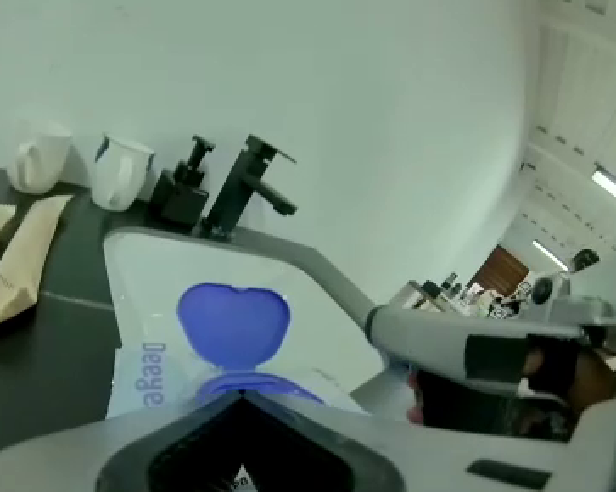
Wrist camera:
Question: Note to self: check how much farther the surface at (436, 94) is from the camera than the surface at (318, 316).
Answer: Approx. 247 millimeters

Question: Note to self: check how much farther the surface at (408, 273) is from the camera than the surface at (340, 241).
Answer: Approx. 660 millimeters

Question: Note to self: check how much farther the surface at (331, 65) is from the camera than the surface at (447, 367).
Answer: Approx. 330 millimeters

